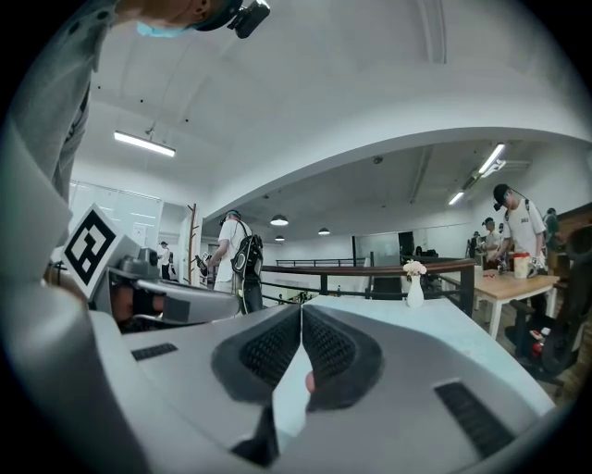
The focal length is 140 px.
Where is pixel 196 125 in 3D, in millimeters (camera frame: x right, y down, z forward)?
(-2130, -2241, 1975)

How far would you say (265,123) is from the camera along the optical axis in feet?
7.213

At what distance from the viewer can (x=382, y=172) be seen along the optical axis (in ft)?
11.589

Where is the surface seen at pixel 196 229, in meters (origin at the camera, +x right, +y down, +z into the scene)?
(-2.612, -0.175, 2.985)

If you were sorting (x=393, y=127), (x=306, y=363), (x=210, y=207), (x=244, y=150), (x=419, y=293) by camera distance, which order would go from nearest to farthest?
(x=306, y=363)
(x=419, y=293)
(x=393, y=127)
(x=244, y=150)
(x=210, y=207)

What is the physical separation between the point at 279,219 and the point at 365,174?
282.9cm

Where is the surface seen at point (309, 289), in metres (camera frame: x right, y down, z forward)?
(0.078, 0.548, 1.385)

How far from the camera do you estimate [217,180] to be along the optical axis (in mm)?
3034

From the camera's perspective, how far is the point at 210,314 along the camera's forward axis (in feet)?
0.345

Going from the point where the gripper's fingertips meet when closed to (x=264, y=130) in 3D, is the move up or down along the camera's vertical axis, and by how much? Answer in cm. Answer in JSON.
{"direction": "up", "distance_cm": 201.0}

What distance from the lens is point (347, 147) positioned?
1240mm

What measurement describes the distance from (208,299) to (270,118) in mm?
3065

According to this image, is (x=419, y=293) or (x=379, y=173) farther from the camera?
(x=379, y=173)

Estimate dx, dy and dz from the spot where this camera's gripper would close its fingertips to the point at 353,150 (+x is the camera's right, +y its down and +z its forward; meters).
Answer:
(0.522, -0.904, 1.107)

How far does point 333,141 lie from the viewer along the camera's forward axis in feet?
4.439

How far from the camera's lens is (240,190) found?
225.2 centimetres

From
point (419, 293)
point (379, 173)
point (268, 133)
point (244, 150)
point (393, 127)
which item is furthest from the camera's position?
point (379, 173)

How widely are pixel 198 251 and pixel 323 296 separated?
330.1 centimetres

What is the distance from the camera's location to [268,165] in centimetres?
192.0

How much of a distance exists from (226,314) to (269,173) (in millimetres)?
2029

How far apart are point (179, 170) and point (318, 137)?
11.032 ft

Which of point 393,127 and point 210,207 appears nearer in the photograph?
point 393,127

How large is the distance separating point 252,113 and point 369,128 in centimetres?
217.7

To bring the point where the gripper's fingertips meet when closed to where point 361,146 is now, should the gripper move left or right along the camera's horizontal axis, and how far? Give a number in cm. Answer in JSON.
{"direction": "right", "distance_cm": 58.0}

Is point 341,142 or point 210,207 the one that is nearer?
point 341,142

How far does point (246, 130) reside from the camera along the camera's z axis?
7.720ft

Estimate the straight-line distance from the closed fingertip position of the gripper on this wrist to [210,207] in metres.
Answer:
3.739
